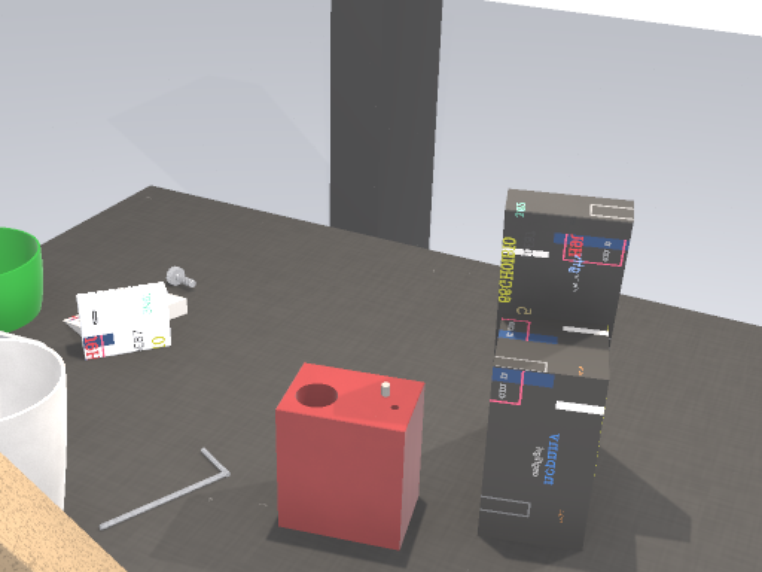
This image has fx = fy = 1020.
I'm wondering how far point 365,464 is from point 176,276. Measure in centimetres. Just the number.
32.5

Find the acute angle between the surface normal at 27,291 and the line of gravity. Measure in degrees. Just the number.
85

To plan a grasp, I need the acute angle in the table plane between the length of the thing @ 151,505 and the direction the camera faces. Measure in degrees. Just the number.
51

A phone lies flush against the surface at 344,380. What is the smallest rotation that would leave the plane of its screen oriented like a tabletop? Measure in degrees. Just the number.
0

